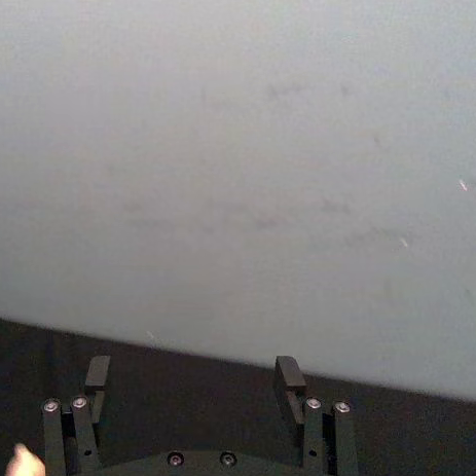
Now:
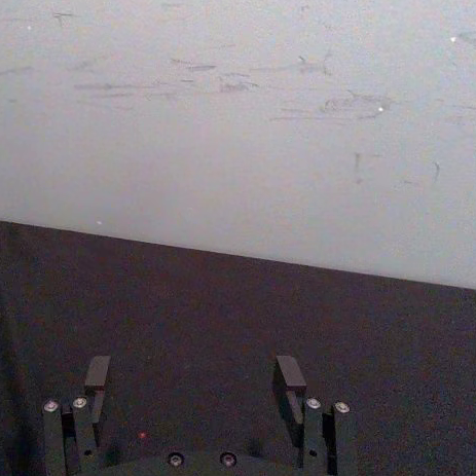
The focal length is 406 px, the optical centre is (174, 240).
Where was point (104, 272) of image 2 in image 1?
[154, 389]
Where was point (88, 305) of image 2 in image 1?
[140, 427]
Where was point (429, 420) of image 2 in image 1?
out of view
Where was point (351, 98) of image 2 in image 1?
[373, 233]
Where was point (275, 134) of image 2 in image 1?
[305, 262]
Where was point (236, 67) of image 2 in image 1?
[266, 208]
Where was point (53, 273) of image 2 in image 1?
[109, 390]
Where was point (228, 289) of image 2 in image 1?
[270, 409]
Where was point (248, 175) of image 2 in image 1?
[283, 297]
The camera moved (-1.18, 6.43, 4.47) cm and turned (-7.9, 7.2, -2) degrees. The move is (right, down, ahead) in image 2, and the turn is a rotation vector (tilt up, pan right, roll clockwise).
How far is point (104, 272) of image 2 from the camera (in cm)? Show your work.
In image 1: (154, 389)
Lens distortion: small
Corrected for the turn = (154, 389) rotated by (7.9, -7.2, 2) degrees = (100, 328)
Shift in y = 328 - 272 = 56 px
Pixels from centre = 328 - 240 = 88 px
Depth = (focal length * move down - pixels from centre * move ahead) / shift = (406 * 6.43 - 88 * 4.47) / 56 = (2610.58 - 393.36) / 56 = 2217.22 / 56 = 39.6 cm
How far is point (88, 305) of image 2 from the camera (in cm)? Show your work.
In image 1: (140, 427)
Lens distortion: small
Corrected for the turn = (140, 427) rotated by (7.9, -7.2, 2) degrees = (85, 363)
Shift in y = 363 - 305 = 58 px
Pixels from centre = 363 - 240 = 123 px
Depth = (focal length * move down - pixels from centre * move ahead) / shift = (406 * 6.43 - 123 * 4.47) / 58 = (2610.58 - 549.81) / 58 = 2060.77 / 58 = 35.5 cm
